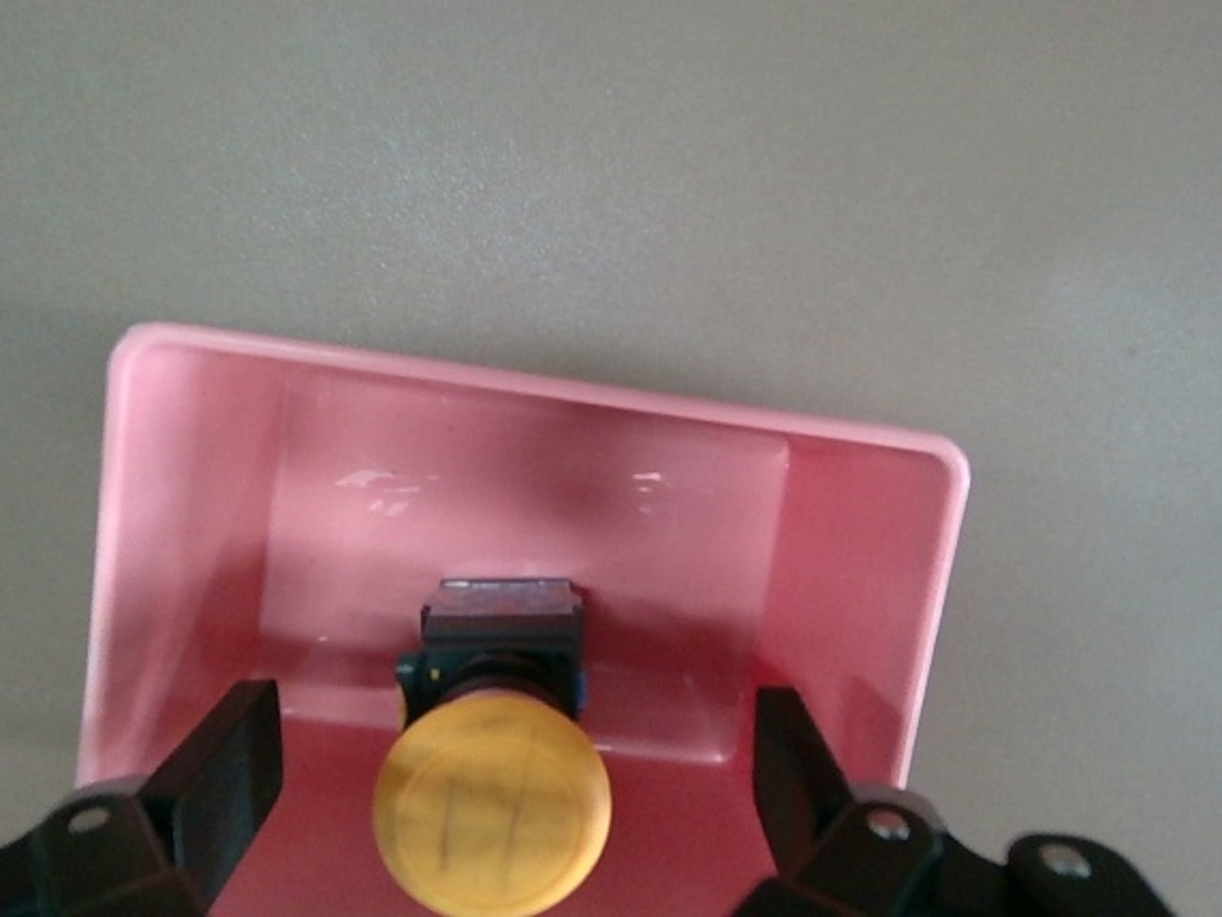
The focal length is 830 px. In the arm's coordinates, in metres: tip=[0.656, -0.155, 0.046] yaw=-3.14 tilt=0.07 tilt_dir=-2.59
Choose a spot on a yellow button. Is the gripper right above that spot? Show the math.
Yellow button: pixel (492, 789)
Where the gripper would land: (525, 708)
Error right in the image ≈ -0.005 m
Error up in the image ≈ 0.001 m
Image right, in the arm's axes = (cos(yaw), sin(yaw)) = (cos(-3.14), sin(-3.14)) = (-1.000, -0.002)
Image up, in the arm's axes = (-sin(yaw), cos(yaw)) = (0.002, -1.000)
Move = error right × image right + error up × image up = -0.005 × (-1.000, -0.002) + 0.001 × (0.002, -1.000) = (0.005, -0.001) m
New position = tip + move = (0.656, -0.155) + (0.005, -0.001) = (0.661, -0.156) m
Distance to move = √(0.005² + (-0.001)²) = 0.005 m
Lined up (within 0.02 m)? 0.005 < 0.02, so yes
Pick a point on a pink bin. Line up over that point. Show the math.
Pink bin: pixel (298, 488)
Where the gripper would land: (525, 708)
Error right in the image ≈ -0.055 m
Error up in the image ≈ 0.037 m
Image right, in the arm's axes = (cos(yaw), sin(yaw)) = (cos(-3.14), sin(-3.14)) = (-1.000, -0.002)
Image up, in the arm's axes = (-sin(yaw), cos(yaw)) = (0.002, -1.000)
Move = error right × image right + error up × image up = -0.055 × (-1.000, -0.002) + 0.037 × (0.002, -1.000) = (0.055, -0.037) m
New position = tip + move = (0.656, -0.155) + (0.055, -0.037) = (0.711, -0.192) m
Distance to move = √(0.055² + (-0.037)²) = 0.066 m
Lined up before the move (within 0.02 m)? 0.066 ≥ 0.02, so no
